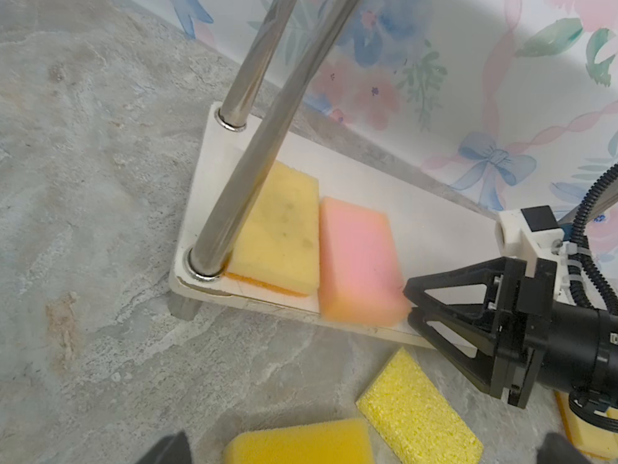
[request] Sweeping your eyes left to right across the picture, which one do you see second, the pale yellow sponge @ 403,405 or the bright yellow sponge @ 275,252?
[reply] the pale yellow sponge
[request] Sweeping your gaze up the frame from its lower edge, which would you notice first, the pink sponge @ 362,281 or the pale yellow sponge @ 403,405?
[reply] the pale yellow sponge
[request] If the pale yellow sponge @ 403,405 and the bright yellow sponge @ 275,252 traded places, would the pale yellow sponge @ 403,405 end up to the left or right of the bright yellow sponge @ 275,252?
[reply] left
